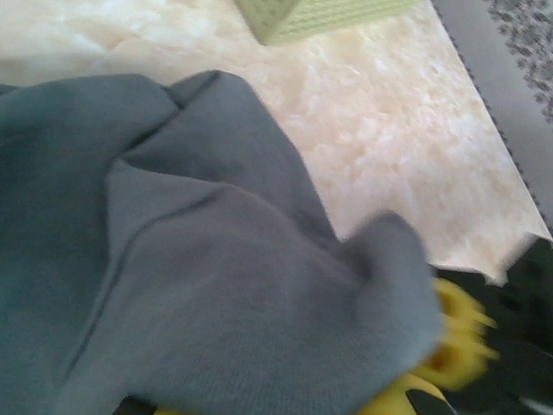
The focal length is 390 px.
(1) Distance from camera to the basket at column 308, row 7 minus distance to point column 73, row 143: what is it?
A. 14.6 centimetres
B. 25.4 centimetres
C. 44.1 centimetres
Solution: A
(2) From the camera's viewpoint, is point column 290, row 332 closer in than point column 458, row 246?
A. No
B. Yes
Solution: B
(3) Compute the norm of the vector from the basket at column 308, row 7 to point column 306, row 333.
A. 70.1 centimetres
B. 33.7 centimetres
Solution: B
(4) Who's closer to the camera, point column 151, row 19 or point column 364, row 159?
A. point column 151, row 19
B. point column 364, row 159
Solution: A
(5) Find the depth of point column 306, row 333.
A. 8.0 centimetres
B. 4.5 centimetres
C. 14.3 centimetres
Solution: A
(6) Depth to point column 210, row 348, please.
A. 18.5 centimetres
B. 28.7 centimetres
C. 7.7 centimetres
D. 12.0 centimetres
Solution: C
